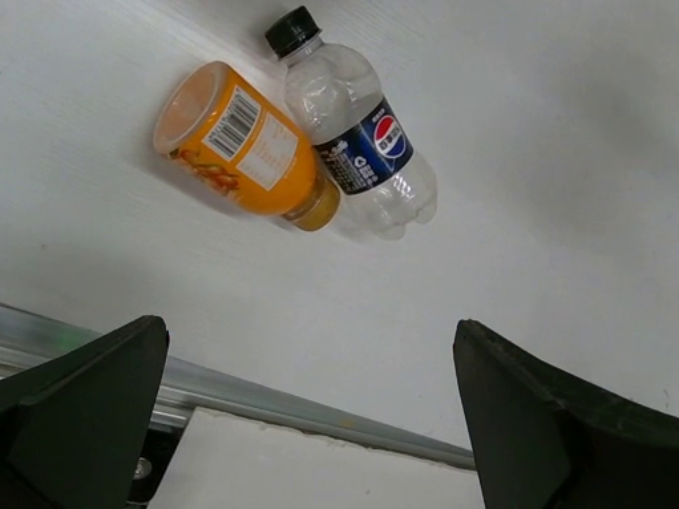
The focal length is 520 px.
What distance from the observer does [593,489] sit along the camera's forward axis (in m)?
0.072

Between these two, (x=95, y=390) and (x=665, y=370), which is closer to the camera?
(x=95, y=390)

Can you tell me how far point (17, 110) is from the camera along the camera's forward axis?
300 millimetres

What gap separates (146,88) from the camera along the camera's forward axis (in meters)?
0.320

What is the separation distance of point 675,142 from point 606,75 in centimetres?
11.2

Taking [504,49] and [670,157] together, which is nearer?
[504,49]

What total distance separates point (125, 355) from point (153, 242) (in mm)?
246

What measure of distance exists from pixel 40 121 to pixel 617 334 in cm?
54.8

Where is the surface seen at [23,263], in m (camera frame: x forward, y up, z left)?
(0.326, -0.006, 0.203)

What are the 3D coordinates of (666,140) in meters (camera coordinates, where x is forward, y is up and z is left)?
(0.480, 0.103, -0.296)

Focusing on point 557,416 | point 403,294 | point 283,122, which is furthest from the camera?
point 403,294

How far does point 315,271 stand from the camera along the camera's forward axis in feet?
1.313

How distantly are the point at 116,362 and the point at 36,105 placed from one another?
25.3 centimetres

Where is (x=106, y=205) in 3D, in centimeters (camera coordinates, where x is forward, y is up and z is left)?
(33.3, 3.2, 15.0)

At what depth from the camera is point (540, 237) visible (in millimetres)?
465

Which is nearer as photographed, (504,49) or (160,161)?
(160,161)

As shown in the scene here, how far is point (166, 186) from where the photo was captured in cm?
34.2

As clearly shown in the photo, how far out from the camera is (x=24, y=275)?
329mm

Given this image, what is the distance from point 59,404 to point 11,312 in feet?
0.989

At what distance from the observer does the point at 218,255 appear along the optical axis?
0.370 meters

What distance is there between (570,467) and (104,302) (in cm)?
33.7

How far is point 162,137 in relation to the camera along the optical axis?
0.294 m

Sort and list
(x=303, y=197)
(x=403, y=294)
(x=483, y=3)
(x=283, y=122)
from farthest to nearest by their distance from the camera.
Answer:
(x=403, y=294) > (x=483, y=3) > (x=303, y=197) > (x=283, y=122)
